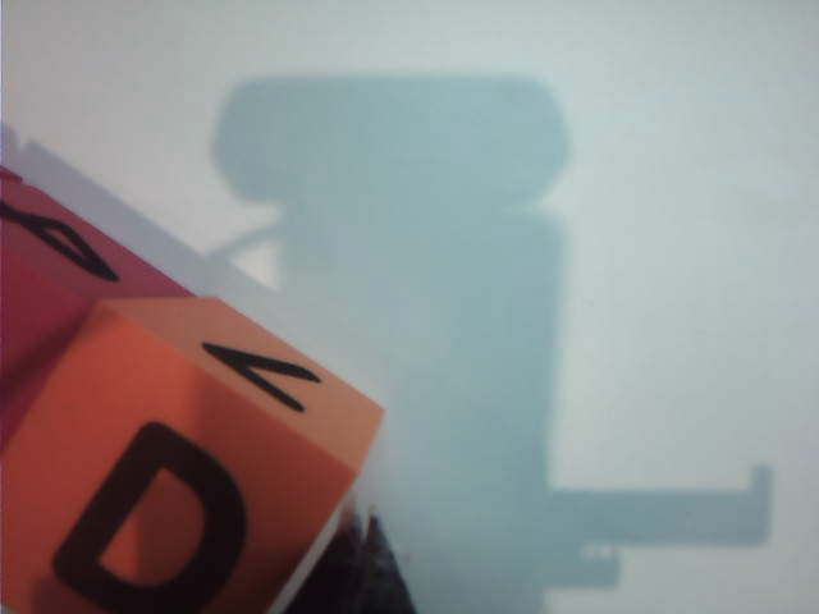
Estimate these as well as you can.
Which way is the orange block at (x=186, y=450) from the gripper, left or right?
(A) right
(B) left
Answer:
(B) left
